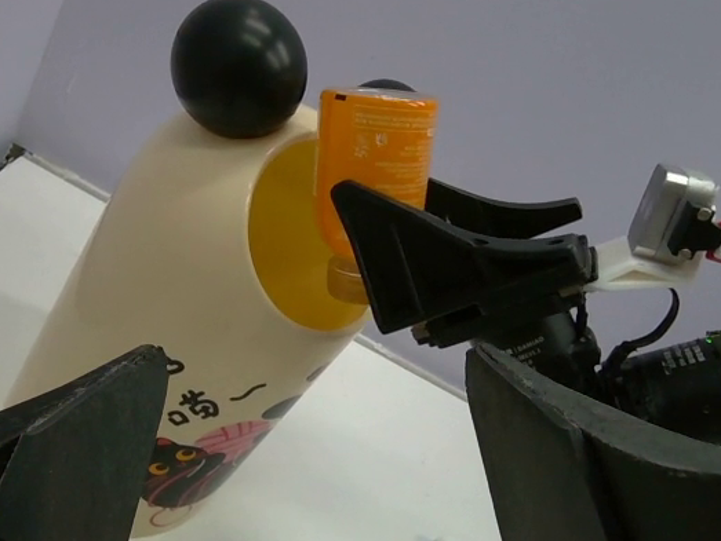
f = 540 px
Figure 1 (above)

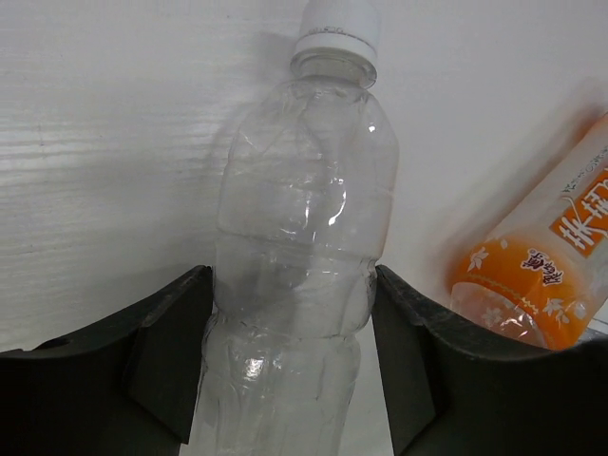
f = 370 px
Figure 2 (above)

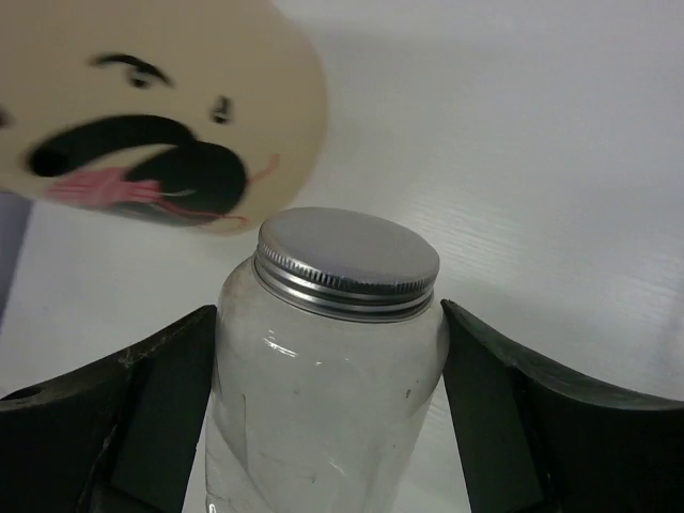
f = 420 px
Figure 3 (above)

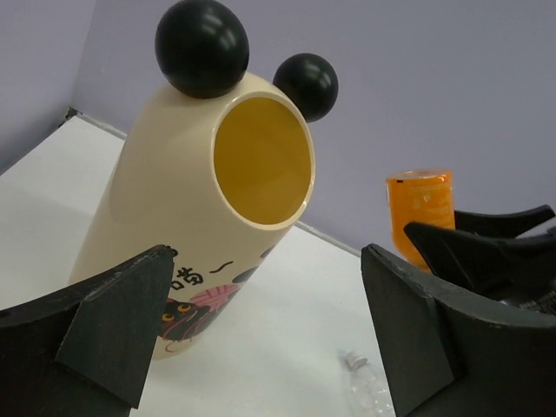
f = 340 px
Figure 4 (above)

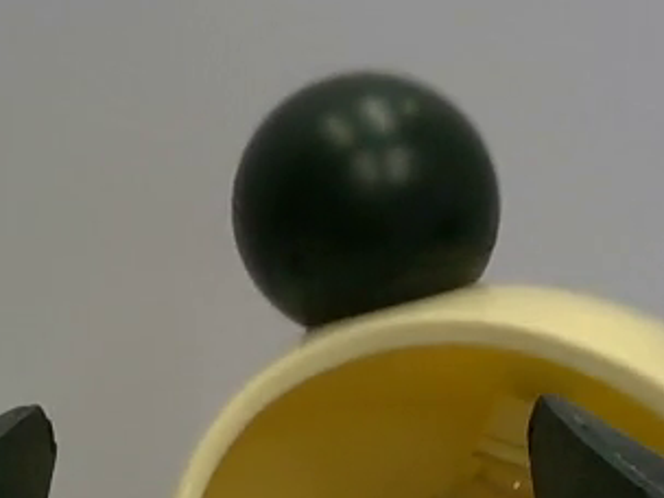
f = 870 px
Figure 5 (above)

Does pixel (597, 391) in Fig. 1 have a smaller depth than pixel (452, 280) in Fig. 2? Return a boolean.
false
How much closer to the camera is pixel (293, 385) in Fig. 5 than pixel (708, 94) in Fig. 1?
0.505m
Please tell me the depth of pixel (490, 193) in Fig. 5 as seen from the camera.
0.220m
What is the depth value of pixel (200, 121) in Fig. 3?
0.241m
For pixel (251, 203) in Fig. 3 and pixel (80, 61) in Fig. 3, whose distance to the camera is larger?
pixel (251, 203) in Fig. 3
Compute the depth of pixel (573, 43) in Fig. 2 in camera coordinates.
0.232m
